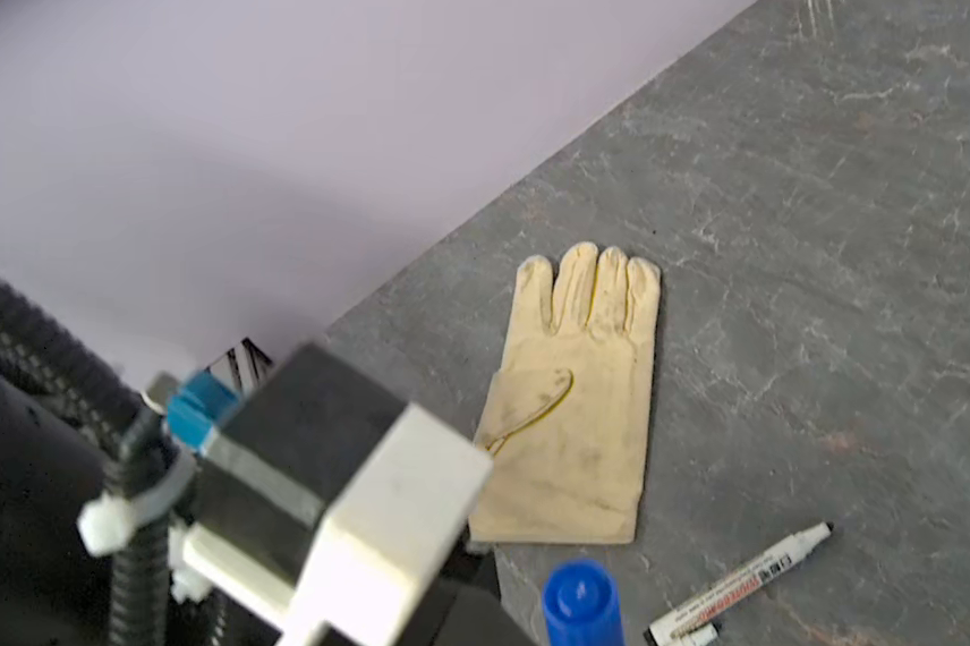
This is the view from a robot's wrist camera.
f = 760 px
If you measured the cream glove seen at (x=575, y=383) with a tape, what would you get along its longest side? That's around 24.0 centimeters.
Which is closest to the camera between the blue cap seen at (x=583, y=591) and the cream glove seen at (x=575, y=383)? The blue cap is nearer.
